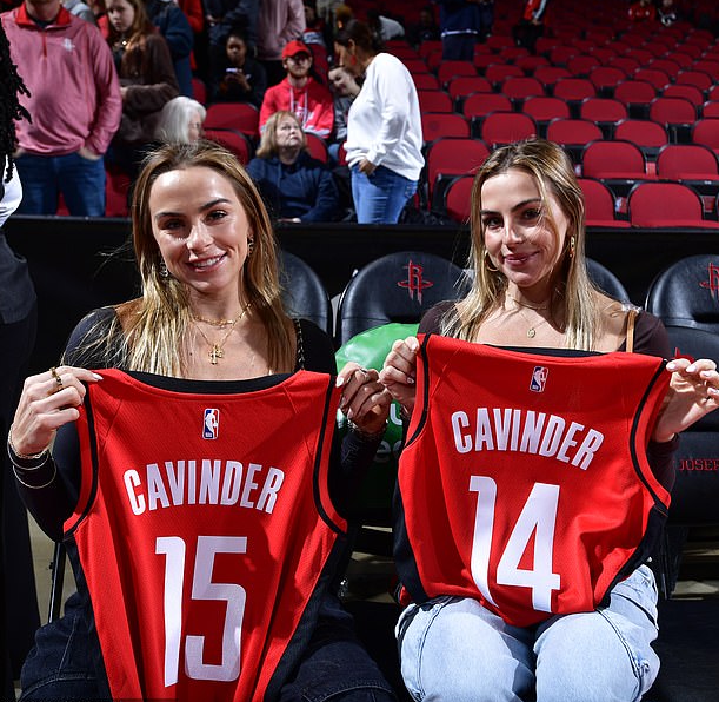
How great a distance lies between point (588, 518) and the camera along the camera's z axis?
183 cm

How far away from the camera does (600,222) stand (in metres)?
5.28

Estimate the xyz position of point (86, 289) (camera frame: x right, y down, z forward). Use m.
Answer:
(-1.16, -0.26, 3.85)

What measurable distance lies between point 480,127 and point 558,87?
207cm

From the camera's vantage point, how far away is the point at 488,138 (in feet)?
24.3

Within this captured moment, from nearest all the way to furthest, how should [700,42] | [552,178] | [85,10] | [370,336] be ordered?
[552,178]
[370,336]
[85,10]
[700,42]

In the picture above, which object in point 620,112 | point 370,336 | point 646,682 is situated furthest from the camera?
point 620,112

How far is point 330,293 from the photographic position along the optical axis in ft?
12.6

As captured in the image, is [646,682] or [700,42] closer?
[646,682]

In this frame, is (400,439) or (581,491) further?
(400,439)

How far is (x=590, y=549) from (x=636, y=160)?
18.4 ft

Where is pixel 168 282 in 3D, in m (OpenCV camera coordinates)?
(-0.43, -0.16, 2.06)

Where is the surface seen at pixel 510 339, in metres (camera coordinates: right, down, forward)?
(0.35, -0.03, 2.09)

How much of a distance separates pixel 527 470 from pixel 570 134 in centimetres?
630

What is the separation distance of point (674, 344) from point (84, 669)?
5.78ft

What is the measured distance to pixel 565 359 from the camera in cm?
186

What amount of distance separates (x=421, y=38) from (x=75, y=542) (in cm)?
1138

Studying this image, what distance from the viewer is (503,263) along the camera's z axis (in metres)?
2.10

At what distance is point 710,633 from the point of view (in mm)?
2096

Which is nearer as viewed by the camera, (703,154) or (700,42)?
(703,154)

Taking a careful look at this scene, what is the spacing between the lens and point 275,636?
1.74 meters

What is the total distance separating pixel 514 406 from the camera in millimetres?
1869

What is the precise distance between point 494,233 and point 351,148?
109 inches
